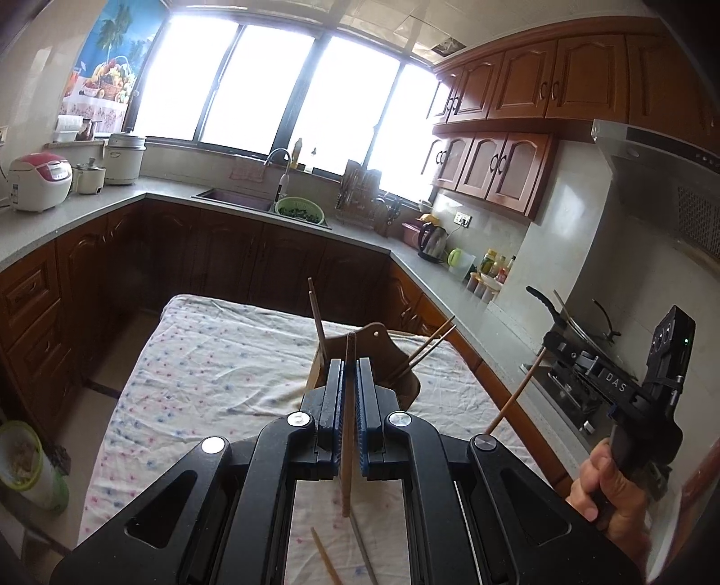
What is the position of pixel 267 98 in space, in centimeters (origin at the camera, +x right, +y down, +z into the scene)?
(-60.0, -148.8, 165.7)

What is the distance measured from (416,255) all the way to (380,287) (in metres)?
0.330

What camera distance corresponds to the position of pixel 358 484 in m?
0.331

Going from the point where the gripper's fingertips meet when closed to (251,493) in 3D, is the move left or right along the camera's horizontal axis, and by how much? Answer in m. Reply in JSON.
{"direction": "left", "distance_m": 0.020}

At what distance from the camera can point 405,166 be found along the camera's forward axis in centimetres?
208.0

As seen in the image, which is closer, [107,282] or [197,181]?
[107,282]

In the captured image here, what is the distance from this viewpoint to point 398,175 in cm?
210.4

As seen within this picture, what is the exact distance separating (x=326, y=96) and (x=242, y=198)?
103.4cm

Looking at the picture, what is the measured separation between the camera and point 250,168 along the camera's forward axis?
1696mm

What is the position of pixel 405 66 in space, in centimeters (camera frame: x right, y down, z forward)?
(49.0, -188.9, 168.0)

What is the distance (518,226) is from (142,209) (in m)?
2.085

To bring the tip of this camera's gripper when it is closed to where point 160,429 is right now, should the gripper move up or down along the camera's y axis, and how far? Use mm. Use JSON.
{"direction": "down", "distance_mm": 152}

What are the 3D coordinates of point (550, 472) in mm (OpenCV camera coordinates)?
(481, 417, 418)

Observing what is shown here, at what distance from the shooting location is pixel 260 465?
0.185 ft

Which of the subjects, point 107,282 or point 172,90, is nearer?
point 107,282

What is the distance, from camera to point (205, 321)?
54.1 centimetres

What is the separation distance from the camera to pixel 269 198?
70.98 inches

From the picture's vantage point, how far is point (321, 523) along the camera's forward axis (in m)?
0.260

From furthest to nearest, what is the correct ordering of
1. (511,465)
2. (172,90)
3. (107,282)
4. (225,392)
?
1. (172,90)
2. (107,282)
3. (225,392)
4. (511,465)

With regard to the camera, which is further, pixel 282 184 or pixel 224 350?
pixel 282 184

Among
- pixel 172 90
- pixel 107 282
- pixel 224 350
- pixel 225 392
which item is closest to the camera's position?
pixel 225 392

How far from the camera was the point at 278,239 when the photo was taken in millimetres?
1417

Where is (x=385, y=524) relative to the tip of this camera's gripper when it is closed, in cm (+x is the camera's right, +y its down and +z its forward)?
(5.4, 27.4, 14.7)

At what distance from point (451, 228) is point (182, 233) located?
180.3 centimetres

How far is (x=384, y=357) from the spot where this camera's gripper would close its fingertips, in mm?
287

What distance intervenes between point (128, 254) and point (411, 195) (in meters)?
2.102

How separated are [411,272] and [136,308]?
164.9 centimetres
